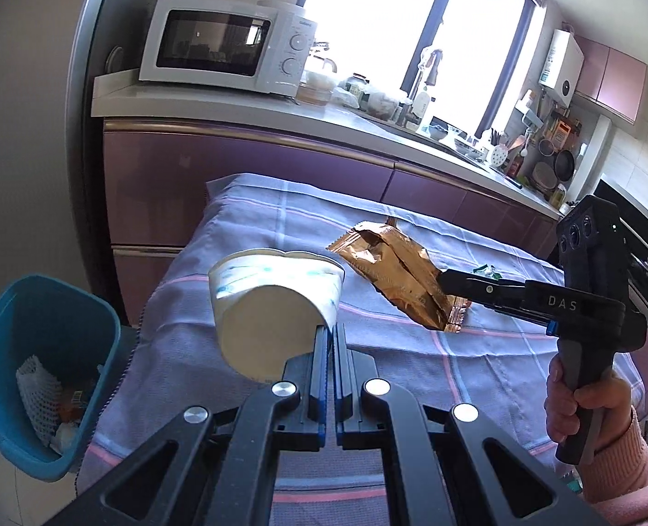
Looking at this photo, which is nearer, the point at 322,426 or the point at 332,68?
the point at 322,426

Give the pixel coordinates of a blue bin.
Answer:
[33, 377]

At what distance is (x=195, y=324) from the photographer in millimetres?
185

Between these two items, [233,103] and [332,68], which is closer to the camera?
[233,103]

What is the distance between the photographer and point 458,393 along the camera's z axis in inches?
8.39

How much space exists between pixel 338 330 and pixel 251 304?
0.037 m

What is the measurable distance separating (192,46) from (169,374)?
0.752 meters

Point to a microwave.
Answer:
(227,44)

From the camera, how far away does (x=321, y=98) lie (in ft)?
2.707

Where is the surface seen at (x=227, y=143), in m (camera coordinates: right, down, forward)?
(-0.203, -0.250, 0.535)

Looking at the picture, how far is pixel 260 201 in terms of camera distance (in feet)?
1.158

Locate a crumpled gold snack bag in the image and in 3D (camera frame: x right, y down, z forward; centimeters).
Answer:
(398, 275), at (4.9, 0.8, 18.1)

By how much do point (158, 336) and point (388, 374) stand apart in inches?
6.98

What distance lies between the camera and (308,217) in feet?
1.178

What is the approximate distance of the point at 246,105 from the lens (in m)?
0.502

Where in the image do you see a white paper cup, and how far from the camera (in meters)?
(274, 312), 0.115 meters

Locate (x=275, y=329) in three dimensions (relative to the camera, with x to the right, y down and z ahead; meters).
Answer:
(-0.021, 0.028, 0.117)

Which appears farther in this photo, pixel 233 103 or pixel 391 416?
pixel 233 103

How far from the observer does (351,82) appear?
3.435ft

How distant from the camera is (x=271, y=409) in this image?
0.067 metres

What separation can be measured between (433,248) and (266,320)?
363mm

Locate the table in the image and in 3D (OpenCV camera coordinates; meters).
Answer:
(278, 220), at (-0.053, -0.050, 0.330)
